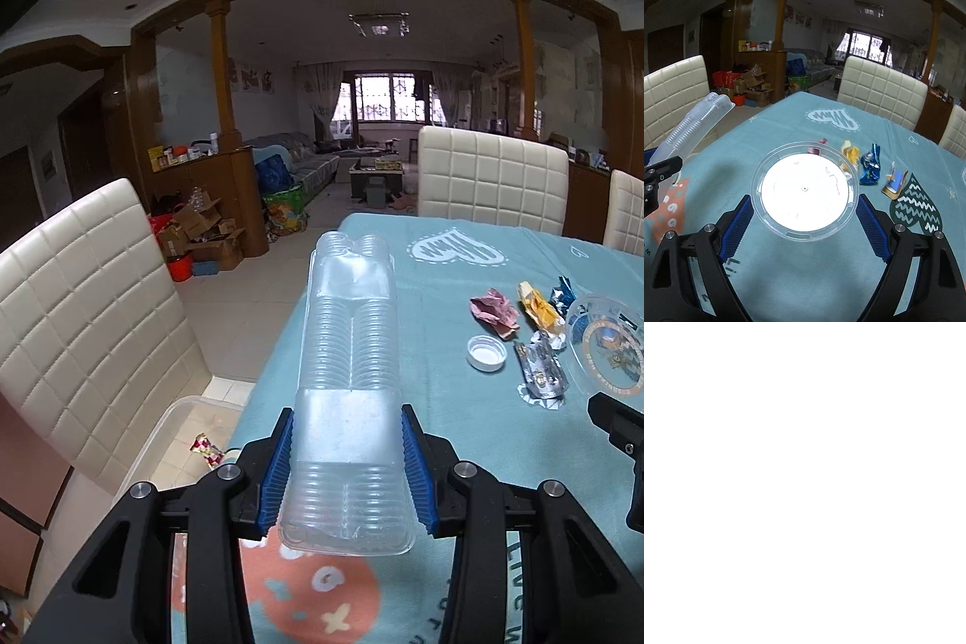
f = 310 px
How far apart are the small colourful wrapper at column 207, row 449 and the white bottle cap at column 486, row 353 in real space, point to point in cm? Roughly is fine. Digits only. 46
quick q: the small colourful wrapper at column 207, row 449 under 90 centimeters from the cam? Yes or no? yes
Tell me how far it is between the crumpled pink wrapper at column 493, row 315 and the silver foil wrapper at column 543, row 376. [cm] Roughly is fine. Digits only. 9
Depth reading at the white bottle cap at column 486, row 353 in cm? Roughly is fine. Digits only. 26
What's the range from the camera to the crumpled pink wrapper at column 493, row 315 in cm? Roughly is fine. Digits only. 28
